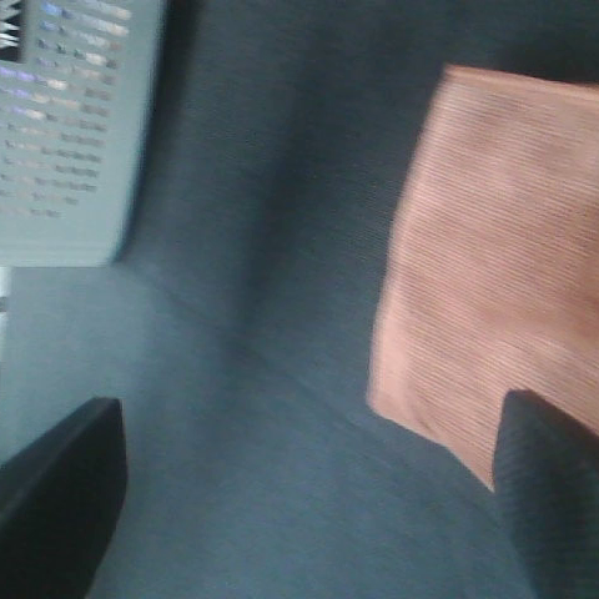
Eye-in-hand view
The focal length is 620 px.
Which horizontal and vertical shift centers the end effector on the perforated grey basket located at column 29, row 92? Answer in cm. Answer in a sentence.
That's 14.1 centimetres to the left and 4.5 centimetres up.
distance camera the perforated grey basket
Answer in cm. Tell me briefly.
About 33.3 centimetres.
